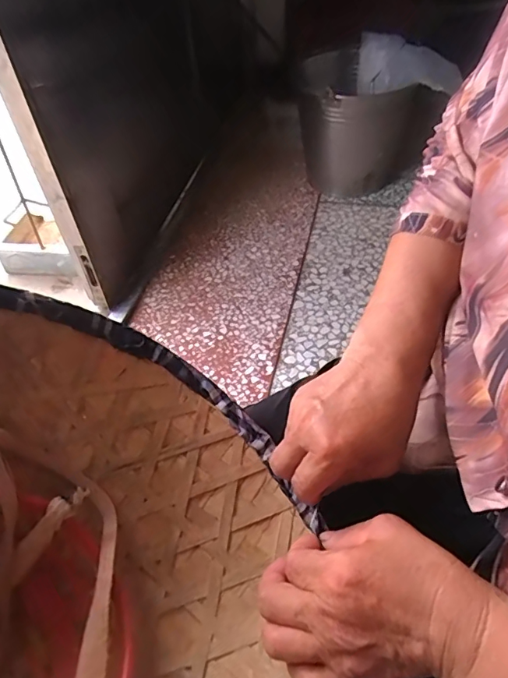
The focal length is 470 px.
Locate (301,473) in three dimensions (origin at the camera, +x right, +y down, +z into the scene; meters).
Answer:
(0.033, 0.092, 0.322)

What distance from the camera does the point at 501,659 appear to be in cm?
23.1

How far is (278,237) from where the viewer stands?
4.015ft

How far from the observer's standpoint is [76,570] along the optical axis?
33.1 cm

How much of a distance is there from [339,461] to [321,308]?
0.76 metres

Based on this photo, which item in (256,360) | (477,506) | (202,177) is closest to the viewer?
(477,506)

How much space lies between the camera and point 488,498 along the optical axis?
0.28 metres

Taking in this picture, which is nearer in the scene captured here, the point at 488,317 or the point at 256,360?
the point at 488,317

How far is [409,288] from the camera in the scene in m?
0.34

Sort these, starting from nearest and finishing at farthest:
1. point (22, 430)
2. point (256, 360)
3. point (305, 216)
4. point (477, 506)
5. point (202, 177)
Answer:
point (477, 506) → point (22, 430) → point (256, 360) → point (305, 216) → point (202, 177)

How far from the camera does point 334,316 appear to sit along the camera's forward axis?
1021 millimetres

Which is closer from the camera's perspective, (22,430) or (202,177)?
(22,430)

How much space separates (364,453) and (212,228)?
1063 mm

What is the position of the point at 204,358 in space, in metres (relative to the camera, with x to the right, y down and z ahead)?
(-0.101, 0.039, 0.966)

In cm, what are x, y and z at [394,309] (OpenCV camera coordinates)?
(10.0, -2.1, 33.6)

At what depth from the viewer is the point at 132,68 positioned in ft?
4.86

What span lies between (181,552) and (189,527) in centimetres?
1.7

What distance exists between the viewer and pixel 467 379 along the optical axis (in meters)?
0.30

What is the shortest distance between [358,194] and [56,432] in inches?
46.01

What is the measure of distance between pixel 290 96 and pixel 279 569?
1518mm

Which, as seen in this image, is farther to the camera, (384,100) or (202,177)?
(202,177)

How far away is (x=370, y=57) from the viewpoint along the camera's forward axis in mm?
1247

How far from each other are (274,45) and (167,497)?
1920 millimetres
